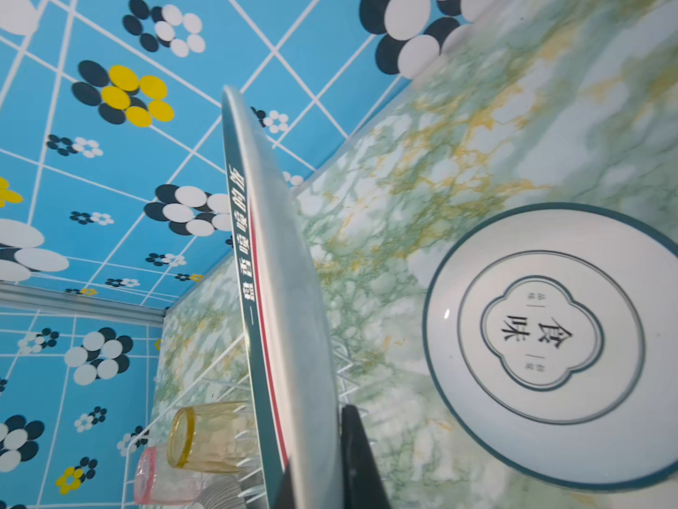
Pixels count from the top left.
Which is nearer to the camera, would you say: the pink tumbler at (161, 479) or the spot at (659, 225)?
the spot at (659, 225)
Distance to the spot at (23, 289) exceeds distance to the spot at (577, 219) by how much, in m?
approximately 0.47 meters
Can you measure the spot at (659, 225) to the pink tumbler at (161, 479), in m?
approximately 0.57 meters
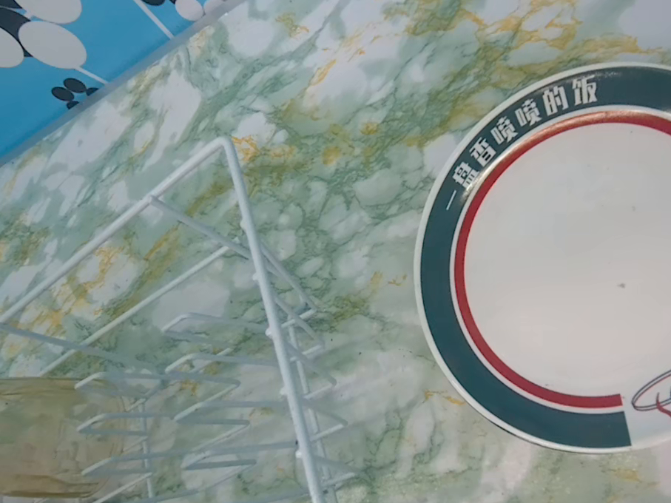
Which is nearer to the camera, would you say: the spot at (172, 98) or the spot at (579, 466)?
the spot at (579, 466)
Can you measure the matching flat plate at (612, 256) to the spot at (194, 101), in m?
approximately 0.39 meters
